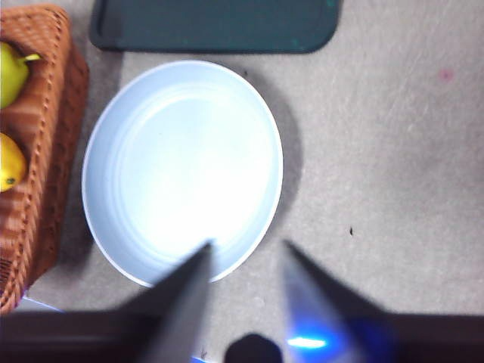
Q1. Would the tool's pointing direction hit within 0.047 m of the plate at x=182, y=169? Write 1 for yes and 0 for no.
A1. 0

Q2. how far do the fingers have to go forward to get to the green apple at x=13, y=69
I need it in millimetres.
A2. 274 mm

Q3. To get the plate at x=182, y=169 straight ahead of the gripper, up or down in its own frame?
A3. down

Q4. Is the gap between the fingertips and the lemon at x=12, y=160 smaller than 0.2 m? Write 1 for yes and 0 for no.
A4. 0

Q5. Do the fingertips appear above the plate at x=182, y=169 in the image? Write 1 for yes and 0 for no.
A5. 0

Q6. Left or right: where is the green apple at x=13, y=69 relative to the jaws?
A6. left

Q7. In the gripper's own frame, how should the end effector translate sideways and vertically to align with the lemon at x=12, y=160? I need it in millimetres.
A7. 248 mm left and 39 mm down

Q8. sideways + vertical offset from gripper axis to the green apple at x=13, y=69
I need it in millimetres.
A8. 247 mm left and 51 mm up

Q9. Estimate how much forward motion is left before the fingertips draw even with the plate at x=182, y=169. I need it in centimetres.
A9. 19.9 cm

